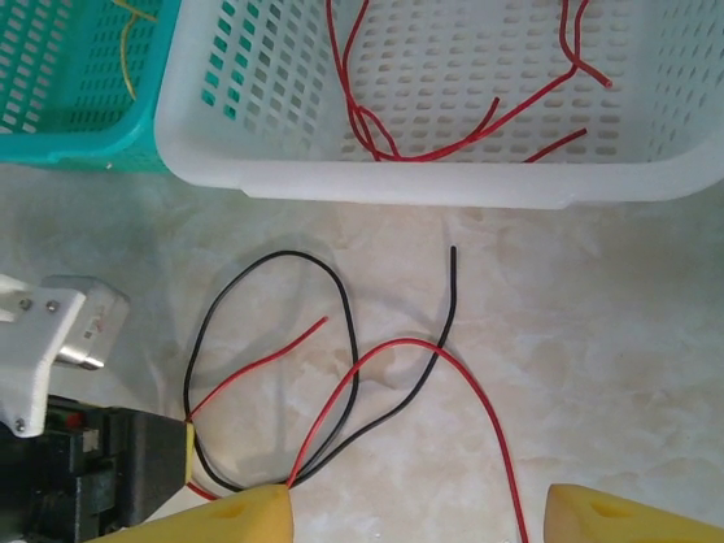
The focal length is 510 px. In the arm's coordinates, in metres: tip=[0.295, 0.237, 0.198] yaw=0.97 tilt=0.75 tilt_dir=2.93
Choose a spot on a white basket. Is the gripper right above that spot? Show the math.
White basket: pixel (454, 182)
Where the gripper would land: (534, 462)
Error right in the picture ≈ -0.012 m
Error up in the picture ≈ 0.107 m
Picture right, in the arm's axes = (cos(yaw), sin(yaw)) = (cos(0.97), sin(0.97)) = (0.565, 0.825)
Picture up, in the arm's axes = (-sin(yaw), cos(yaw)) = (-0.825, 0.565)
Move = error right × picture right + error up × picture up = -0.012 × (0.565, 0.825) + 0.107 × (-0.825, 0.565) = (-0.095, 0.051) m
New position = tip + move = (0.295, 0.237) + (-0.095, 0.051) = (0.200, 0.288) m
Distance to move = √((-0.095)² + 0.051²) = 0.108 m
Lined up (within 0.02 m)? 0.108 ≥ 0.02, so no
